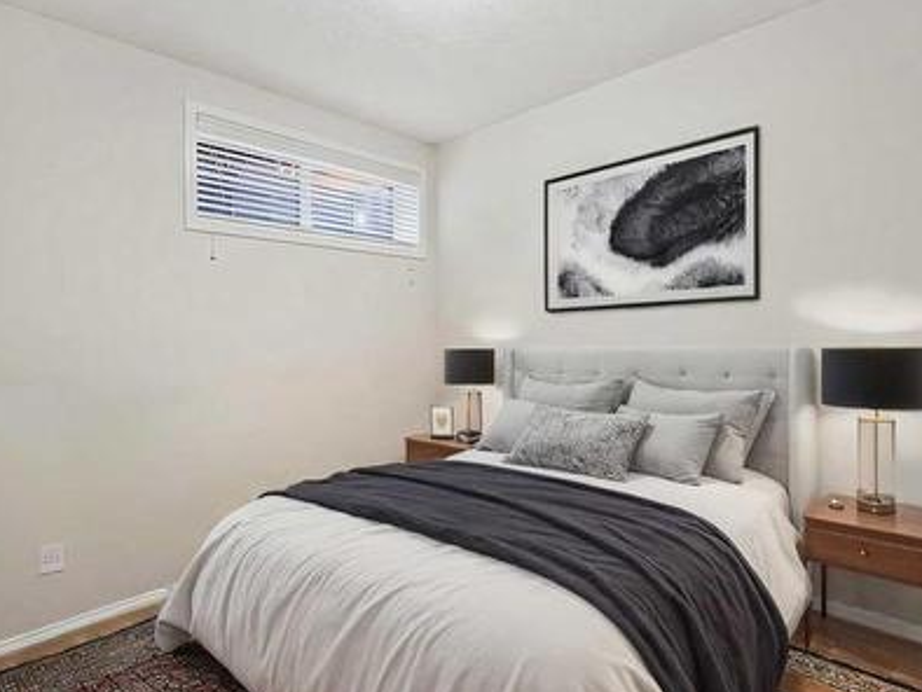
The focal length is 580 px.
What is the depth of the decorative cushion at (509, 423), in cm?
302.0
